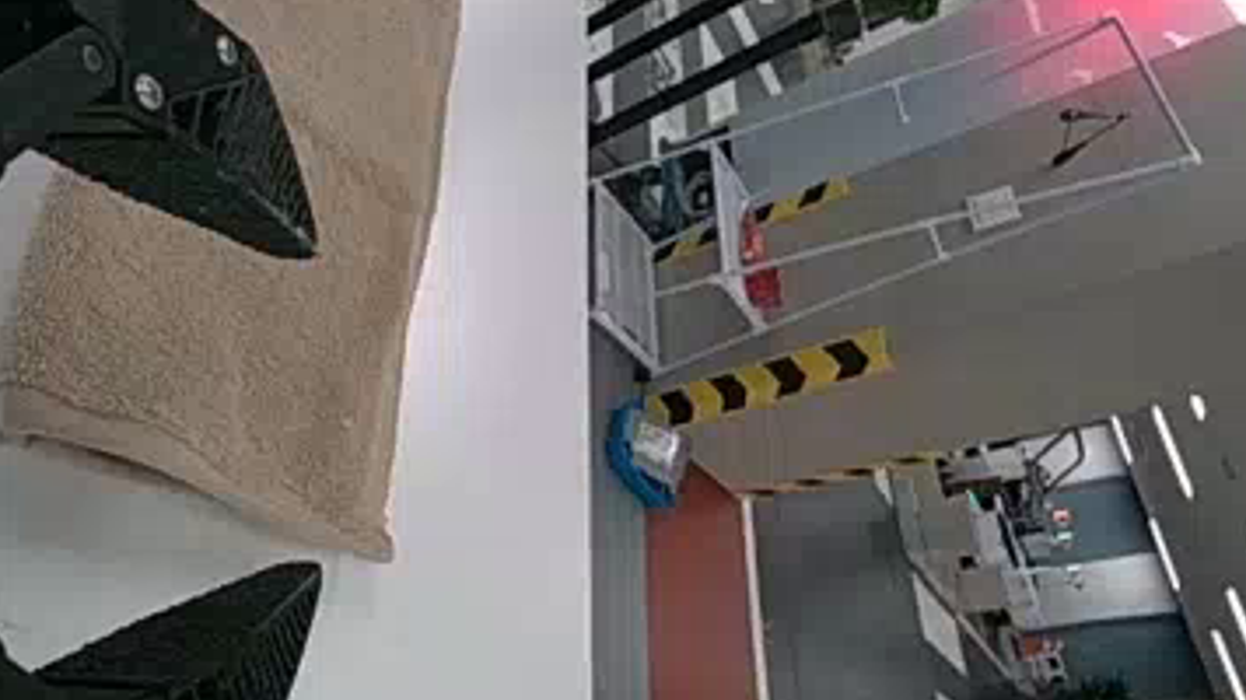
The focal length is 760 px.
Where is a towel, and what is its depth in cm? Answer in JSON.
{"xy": [201, 358], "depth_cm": 27.3}
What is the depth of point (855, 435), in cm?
259.7
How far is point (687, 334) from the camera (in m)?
2.537
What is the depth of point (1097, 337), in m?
2.096
